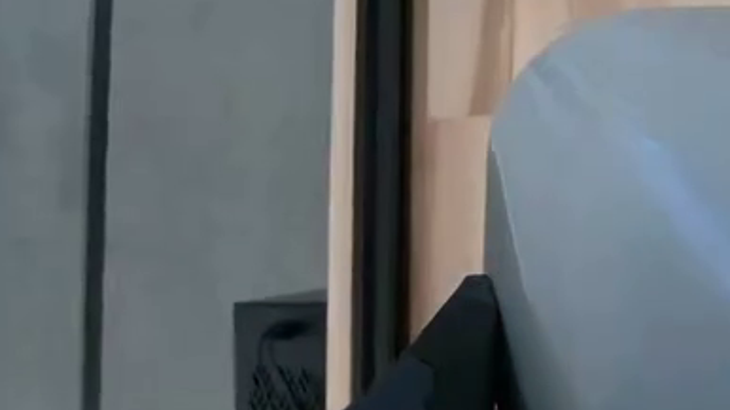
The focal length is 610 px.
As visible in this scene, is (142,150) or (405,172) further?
(142,150)

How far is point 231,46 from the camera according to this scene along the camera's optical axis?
1427mm

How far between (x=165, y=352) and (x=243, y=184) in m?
0.469

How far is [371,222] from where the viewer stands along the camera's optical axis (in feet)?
0.869

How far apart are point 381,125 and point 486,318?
0.614 ft

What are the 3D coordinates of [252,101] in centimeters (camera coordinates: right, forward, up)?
(-24.4, 139.4, 23.1)

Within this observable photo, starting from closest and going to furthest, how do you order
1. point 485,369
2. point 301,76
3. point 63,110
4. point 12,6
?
point 485,369
point 301,76
point 63,110
point 12,6

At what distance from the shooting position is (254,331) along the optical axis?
25.71 inches

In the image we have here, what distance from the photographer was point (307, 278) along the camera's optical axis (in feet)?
4.308

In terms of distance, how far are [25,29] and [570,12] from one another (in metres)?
1.970

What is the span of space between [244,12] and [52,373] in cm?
111.9

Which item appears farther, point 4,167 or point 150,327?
point 4,167

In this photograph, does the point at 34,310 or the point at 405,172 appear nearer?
the point at 405,172

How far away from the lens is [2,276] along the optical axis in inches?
74.55

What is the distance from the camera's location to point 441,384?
66mm

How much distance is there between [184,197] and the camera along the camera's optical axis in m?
1.503

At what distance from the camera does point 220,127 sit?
1442 mm

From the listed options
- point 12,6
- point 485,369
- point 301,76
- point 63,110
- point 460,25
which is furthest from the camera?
point 12,6

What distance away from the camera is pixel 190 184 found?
58.73 inches

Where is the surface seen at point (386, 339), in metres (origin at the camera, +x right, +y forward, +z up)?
(0.010, 0.263, -0.057)

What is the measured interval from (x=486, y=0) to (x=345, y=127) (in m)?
0.081

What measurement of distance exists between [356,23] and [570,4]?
0.089 meters

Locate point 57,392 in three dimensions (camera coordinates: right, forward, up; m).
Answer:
(-0.820, 1.760, -0.504)
